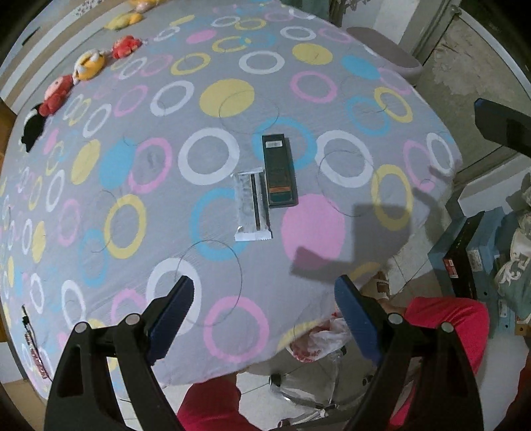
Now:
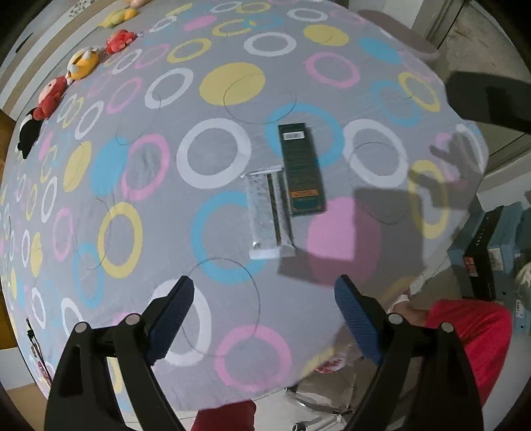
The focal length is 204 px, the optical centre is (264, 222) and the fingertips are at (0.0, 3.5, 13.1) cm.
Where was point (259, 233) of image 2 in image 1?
[242, 219]
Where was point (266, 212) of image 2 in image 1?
[249, 203]
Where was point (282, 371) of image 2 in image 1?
[262, 342]
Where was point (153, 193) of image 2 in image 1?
[157, 187]
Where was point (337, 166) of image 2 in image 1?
[308, 169]
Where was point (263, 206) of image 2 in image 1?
[247, 198]
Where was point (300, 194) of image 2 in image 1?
[276, 190]
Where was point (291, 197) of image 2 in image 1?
[269, 192]
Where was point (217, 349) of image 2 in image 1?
[206, 319]
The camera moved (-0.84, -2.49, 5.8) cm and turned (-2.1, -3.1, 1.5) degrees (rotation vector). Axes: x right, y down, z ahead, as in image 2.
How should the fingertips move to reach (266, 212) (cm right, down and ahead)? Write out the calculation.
Match in image 1: (249, 203)
Lens distortion: small
Without the rotation = (249, 203) rotated by (2.1, 3.1, -1.5) degrees = (259, 196)
Disparity in y = 196 - 212 = -16 px
Pixels from centre = 196 - 222 = -26 px
Depth = (focal length * move down - pixels from centre * move ahead) / disparity = (204 * (-2.49) - (-26) * 5.8) / (-16) = (-507.96 - (-150.8)) / (-16) = -357.16 / (-16) = 22.3 cm
Right of the camera = (x - centre x) * depth / focal length = (266 - 264) * 22.3 / 204 = 0.2 cm
Down from the camera = (y - centre y) * depth / focal length = (212 - 222) * 22.3 / 204 = -1.1 cm
From the fingertips = (right, down, depth) - fingertips = (0.2, -1.1, 22.3) - (0.0, 3.5, 13.1) = (0.2, -4.6, 9.2) cm
Between the fingers? no
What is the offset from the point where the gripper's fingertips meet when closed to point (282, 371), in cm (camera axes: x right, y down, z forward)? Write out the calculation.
Match in image 1: (262, 342)
Lens distortion: too large to triangulate
Depth ≈ 20.7 cm
Right of the camera ≈ 2.3 cm
Down from the camera ≈ 18.7 cm
From the fingertips = (right, down, depth) - fingertips = (2.3, 18.7, 20.7) - (0.0, 3.5, 13.1) = (2.3, 15.2, 7.6) cm
Between the fingers? no
